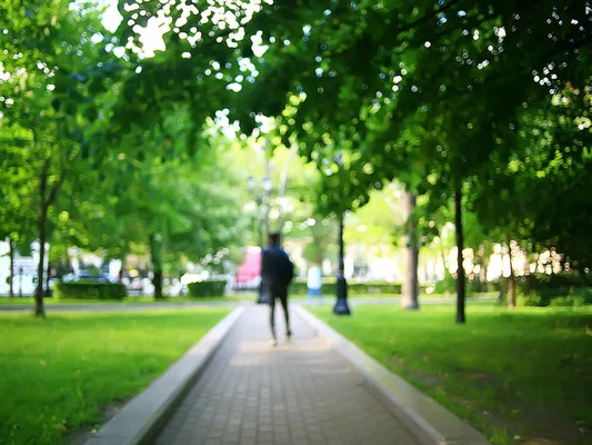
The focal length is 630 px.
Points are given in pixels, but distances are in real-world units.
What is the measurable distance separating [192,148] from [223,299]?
86.7 feet

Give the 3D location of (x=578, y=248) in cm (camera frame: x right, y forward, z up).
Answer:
(510, 1138, -47)

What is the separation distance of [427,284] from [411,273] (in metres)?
26.4

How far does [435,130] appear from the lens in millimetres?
9787

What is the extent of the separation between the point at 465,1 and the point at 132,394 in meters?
5.57

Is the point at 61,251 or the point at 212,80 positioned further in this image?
the point at 61,251

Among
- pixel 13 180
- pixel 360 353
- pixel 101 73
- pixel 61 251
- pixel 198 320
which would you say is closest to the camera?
pixel 101 73

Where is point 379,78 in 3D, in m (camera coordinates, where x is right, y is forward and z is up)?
(1.09, 8.23, 1.88)

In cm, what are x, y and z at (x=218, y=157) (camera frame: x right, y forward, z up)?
(-224, 1810, 187)

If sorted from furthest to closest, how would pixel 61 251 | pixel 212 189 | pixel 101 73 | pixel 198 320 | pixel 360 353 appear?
1. pixel 212 189
2. pixel 61 251
3. pixel 198 320
4. pixel 360 353
5. pixel 101 73

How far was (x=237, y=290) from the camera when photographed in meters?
51.0

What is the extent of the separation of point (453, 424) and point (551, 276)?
1235 cm

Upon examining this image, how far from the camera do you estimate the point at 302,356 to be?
35.8 ft

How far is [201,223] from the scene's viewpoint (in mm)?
31690

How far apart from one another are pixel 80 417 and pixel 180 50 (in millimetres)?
3957

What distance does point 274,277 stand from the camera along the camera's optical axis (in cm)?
1205

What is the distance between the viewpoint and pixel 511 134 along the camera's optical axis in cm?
790

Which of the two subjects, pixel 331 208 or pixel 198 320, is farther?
pixel 198 320

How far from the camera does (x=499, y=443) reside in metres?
4.87

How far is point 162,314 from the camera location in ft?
66.2

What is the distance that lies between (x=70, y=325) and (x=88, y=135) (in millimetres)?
7572

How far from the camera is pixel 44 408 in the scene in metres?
5.71

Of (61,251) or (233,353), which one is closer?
(233,353)
